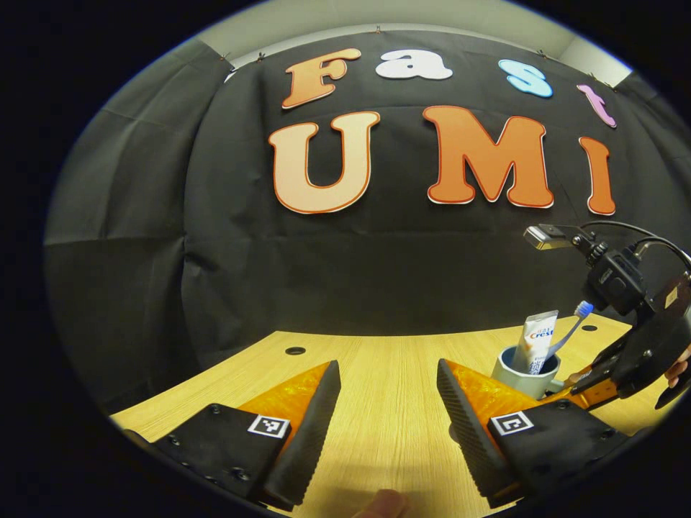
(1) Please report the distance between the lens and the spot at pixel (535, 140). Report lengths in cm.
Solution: 39.4 centimetres
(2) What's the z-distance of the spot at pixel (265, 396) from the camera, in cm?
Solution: 9.5 centimetres
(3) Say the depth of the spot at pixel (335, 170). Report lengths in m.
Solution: 0.546 metres
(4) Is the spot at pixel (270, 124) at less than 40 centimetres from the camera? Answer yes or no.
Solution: no
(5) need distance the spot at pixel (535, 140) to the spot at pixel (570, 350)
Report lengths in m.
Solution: 0.667 metres
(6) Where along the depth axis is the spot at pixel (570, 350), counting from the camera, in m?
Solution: 0.322 metres
